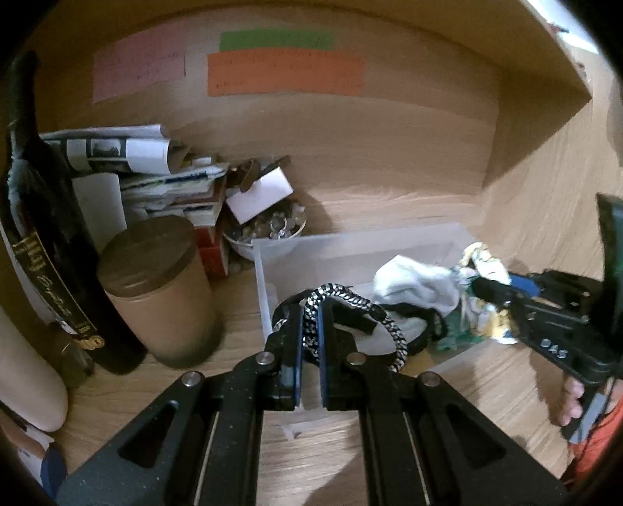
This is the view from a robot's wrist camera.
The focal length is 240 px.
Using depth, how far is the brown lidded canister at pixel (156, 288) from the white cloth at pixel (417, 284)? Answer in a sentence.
The distance separating the brown lidded canister at pixel (156, 288) and the white cloth at pixel (417, 284) is roughly 0.204 meters.
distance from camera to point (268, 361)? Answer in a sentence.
The camera is separated from point (268, 361) by 0.077 meters.
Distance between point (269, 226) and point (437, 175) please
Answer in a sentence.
From point (269, 226) to point (437, 175) it is 0.318 meters.
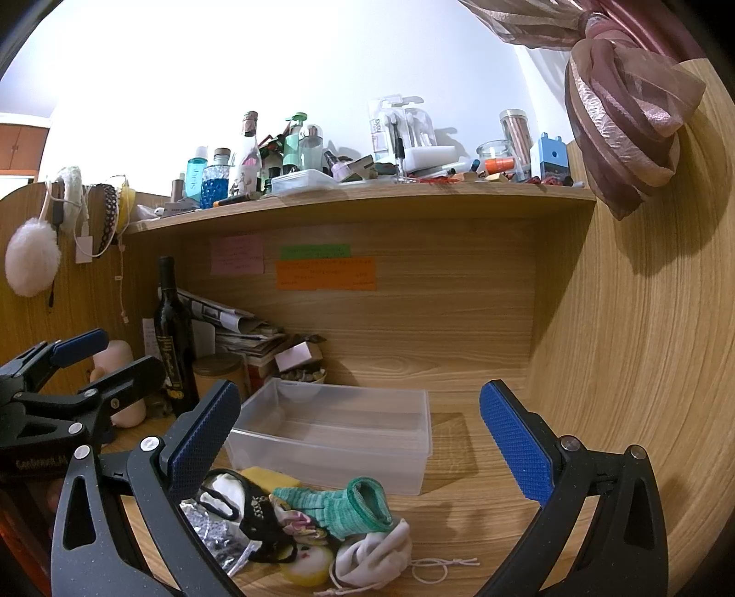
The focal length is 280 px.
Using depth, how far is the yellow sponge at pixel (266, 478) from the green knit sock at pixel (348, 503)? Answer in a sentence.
The distance separating the yellow sponge at pixel (266, 478) and the green knit sock at pixel (348, 503) is roughly 0.118 meters.
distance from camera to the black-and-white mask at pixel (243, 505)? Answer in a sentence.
The camera is separated from the black-and-white mask at pixel (243, 505) by 0.199 meters.
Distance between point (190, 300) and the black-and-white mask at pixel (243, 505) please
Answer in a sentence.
From point (190, 300) to the black-and-white mask at pixel (243, 505) it is 0.391 meters.
